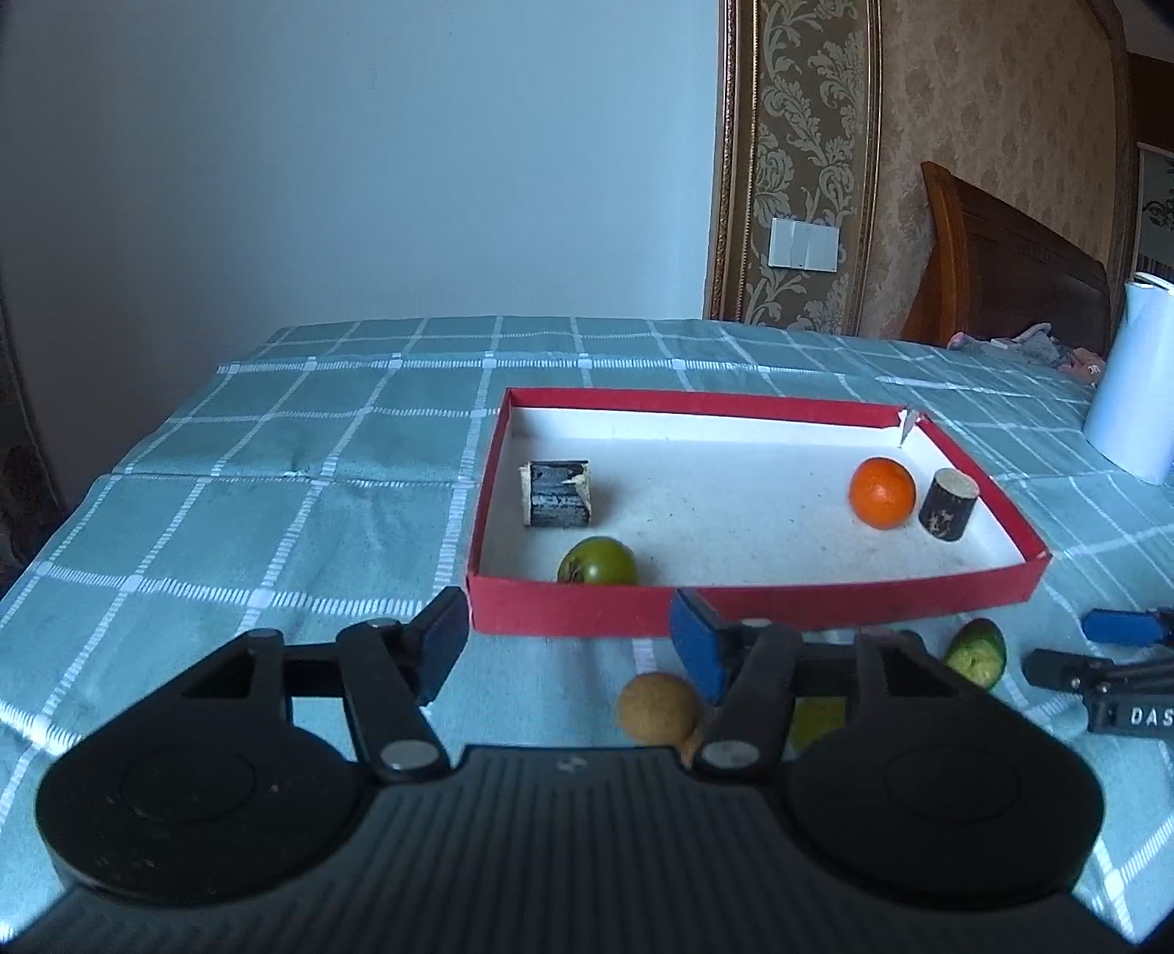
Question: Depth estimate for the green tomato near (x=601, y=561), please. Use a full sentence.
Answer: The distance between the lens and the green tomato near (x=601, y=561) is 21.8 centimetres.

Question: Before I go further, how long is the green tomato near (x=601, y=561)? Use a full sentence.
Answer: From one end to the other, the green tomato near (x=601, y=561) is roughly 3.0 centimetres.

